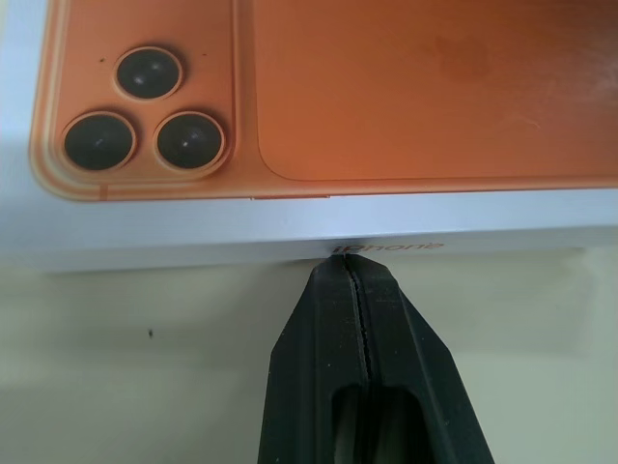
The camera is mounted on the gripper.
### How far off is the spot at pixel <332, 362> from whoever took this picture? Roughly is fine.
approx. 60 millimeters

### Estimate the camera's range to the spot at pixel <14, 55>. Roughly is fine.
approx. 83 millimeters

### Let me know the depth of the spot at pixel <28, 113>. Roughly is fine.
approx. 79 millimeters

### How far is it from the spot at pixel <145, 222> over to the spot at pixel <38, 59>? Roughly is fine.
approx. 46 millimeters

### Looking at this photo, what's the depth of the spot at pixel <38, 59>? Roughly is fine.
approx. 83 millimeters

